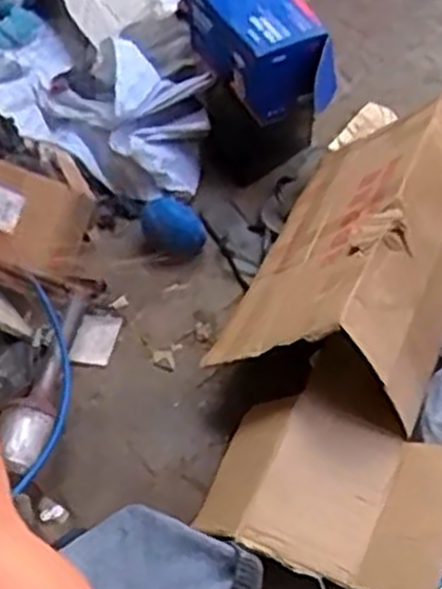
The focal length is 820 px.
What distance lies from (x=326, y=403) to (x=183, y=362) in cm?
30.3

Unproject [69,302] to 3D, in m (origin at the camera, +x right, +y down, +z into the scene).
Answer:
(-0.302, 0.023, 1.684)

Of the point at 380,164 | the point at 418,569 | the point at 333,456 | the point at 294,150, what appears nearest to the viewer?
the point at 418,569

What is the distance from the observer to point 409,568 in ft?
3.88

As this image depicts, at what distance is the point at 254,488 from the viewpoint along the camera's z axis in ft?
4.41

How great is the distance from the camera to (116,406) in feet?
5.10

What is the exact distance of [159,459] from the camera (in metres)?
1.47

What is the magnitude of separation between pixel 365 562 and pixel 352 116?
123.4 cm

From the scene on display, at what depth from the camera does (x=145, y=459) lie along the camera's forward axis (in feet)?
4.84

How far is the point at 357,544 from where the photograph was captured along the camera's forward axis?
124.5cm

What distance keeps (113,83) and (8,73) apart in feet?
0.80

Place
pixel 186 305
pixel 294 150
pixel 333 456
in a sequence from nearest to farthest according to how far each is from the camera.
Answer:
1. pixel 333 456
2. pixel 186 305
3. pixel 294 150

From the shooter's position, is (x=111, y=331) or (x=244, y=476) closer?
(x=244, y=476)

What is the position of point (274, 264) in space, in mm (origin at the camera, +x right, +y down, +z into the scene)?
(108, -53, 1645)

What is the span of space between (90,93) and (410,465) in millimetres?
1119

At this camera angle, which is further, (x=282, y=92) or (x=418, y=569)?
(x=282, y=92)

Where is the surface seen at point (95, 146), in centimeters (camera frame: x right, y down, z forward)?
(-26.7, -30.8, 186.6)

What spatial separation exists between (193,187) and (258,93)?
23.9 cm

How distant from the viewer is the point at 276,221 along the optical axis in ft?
5.93

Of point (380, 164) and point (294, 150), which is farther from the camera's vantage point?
point (294, 150)

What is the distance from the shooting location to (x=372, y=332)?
1279 mm

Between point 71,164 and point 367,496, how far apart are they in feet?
3.17

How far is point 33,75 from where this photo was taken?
6.434 ft
